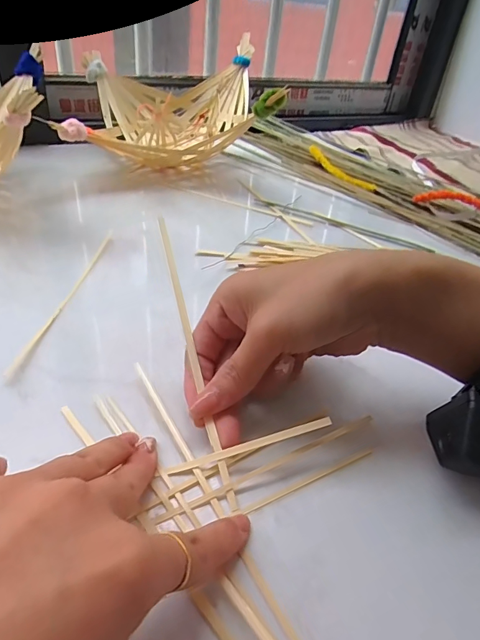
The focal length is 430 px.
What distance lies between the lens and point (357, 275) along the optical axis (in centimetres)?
19.1

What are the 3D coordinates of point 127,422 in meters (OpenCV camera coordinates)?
(-0.057, 0.052, 0.218)

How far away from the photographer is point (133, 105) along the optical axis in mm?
536

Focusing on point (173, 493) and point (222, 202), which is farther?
point (222, 202)

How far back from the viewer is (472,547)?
18.6cm

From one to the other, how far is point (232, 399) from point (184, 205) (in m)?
0.277

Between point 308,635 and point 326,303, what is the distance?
126mm

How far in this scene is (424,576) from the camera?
0.177 m

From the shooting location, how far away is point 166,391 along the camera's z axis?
0.235m

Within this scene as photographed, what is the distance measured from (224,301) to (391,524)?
5.07 inches

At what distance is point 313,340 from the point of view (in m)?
0.198

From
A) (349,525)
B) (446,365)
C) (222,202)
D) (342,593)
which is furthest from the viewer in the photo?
(222,202)

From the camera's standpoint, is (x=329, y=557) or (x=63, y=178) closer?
(x=329, y=557)

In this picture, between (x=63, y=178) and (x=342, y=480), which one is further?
(x=63, y=178)

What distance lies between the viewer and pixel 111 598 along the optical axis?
0.101m

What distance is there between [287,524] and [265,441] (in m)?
0.037

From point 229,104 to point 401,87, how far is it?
1.342ft

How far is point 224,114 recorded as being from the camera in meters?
0.539

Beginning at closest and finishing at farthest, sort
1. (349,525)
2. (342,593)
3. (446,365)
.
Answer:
(342,593)
(349,525)
(446,365)

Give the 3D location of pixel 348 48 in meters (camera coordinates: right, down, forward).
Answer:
(0.192, -0.479, 0.765)

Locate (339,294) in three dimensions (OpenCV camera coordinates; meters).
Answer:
(0.044, -0.011, 0.190)

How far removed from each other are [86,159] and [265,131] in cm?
25.5

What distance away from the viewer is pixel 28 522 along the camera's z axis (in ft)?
0.347
